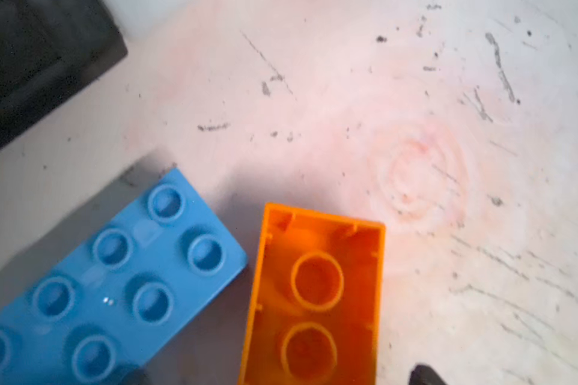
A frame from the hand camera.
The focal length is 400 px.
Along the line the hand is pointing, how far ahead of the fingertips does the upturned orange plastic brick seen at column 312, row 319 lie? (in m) 0.007 metres
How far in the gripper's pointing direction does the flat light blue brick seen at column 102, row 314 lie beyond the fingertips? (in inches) 0.2 inches
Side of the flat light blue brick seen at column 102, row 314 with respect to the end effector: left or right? left
